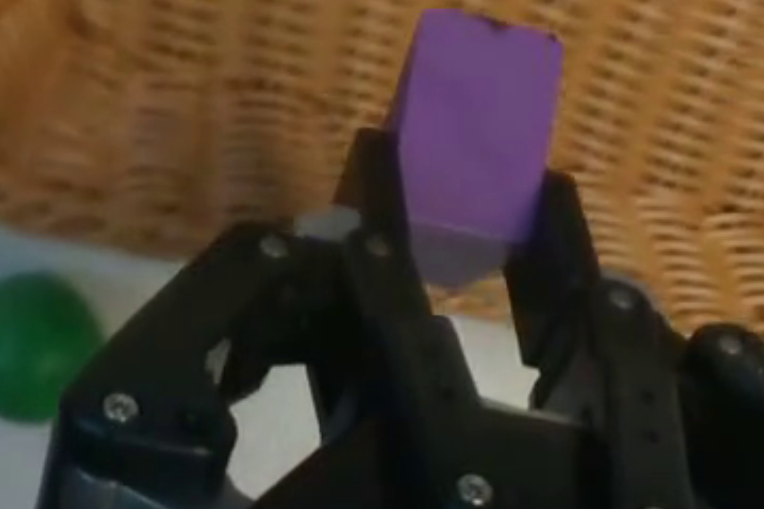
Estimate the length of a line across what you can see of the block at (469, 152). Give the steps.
Actual span: about 2.7 cm
Edge pixels: (394, 135), (545, 170)
Apparent span = sqrt((545 - 394)^2 + (170 - 135)^2) = 155 px
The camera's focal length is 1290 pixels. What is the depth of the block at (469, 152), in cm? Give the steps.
Distance from the camera = focal length * actual span / apparent span = 1290 * 2.7 / 155 = 22.5 cm
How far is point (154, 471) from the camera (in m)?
0.151
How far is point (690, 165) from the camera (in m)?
0.378
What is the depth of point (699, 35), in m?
0.358
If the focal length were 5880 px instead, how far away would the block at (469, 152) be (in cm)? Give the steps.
Distance from the camera = focal length * actual span / apparent span = 5880 * 2.7 / 155 = 102.4 cm
